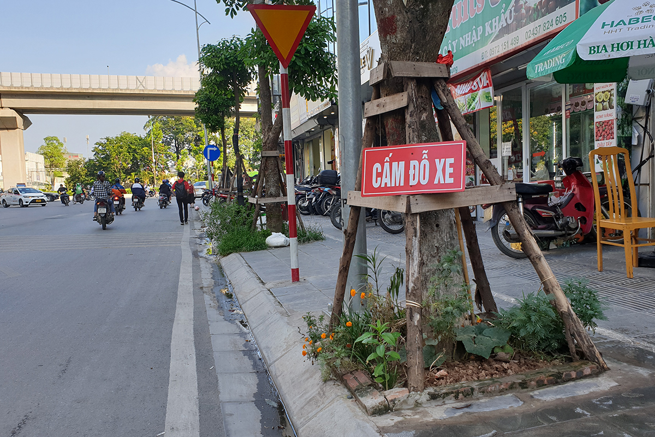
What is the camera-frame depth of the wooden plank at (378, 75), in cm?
362.1
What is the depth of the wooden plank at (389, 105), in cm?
359.8
